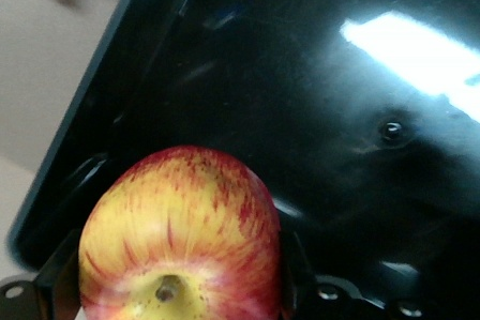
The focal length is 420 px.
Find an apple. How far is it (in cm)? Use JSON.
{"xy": [179, 257], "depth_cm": 12.0}
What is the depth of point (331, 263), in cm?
28.2
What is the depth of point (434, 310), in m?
0.103
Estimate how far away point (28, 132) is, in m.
0.270
